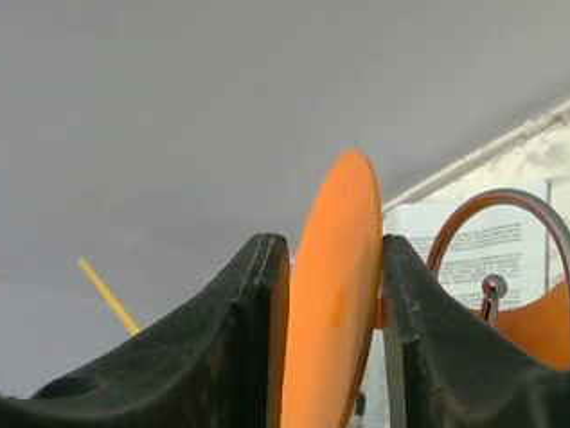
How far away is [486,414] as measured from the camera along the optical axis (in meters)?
0.039

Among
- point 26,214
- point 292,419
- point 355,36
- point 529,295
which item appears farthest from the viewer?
point 26,214

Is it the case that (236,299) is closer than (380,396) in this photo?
Yes

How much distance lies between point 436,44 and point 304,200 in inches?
11.02

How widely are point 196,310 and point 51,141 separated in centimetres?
57.1

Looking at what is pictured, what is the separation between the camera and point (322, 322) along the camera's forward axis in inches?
6.32

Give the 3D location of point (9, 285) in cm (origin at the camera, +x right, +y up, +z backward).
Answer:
(-34.9, -8.9, -95.0)

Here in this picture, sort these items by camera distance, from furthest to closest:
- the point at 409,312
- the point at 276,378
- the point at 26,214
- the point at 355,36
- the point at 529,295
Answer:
the point at 26,214 → the point at 529,295 → the point at 355,36 → the point at 276,378 → the point at 409,312

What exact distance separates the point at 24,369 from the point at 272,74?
1.868 feet

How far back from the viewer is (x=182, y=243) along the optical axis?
848 mm

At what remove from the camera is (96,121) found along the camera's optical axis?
60.6 cm

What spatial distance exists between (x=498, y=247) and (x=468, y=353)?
1.768 ft

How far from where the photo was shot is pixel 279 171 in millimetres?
696

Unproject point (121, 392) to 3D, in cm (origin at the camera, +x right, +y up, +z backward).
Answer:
(-1.6, -1.8, -7.3)

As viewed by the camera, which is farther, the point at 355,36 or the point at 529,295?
the point at 529,295

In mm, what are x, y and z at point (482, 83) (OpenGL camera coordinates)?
(164, 108, -565)

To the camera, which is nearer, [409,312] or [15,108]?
[409,312]

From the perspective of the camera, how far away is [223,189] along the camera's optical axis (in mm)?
730

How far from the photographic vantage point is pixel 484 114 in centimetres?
60.9

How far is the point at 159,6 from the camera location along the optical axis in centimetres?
47.7

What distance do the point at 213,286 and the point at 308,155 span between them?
1.832 feet

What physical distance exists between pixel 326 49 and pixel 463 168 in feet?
0.707

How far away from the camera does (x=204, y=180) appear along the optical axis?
708 mm
